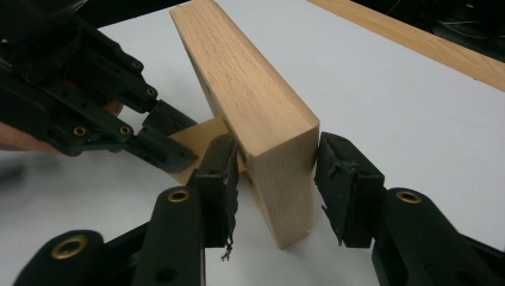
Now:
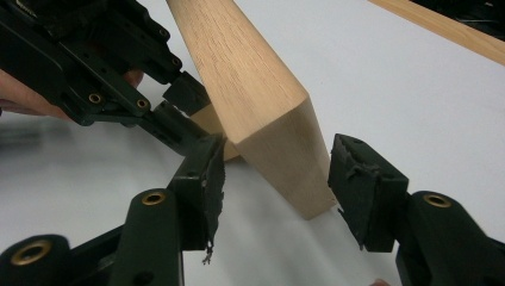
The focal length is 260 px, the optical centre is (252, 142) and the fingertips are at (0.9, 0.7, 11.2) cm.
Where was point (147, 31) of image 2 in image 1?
[120, 65]
